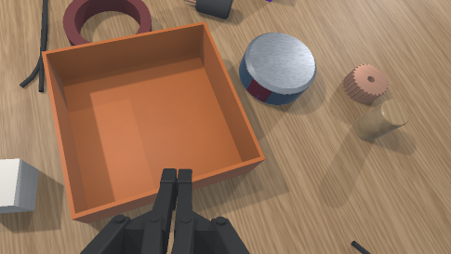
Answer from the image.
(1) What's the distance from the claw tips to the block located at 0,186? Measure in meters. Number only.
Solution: 0.161
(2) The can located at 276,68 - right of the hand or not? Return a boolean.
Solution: True
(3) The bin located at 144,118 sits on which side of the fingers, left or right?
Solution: left
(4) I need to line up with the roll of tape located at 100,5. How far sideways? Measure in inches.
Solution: left 4.3
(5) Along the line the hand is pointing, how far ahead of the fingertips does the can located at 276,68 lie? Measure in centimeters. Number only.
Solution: 16.6
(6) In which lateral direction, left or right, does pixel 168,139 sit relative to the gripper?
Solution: left
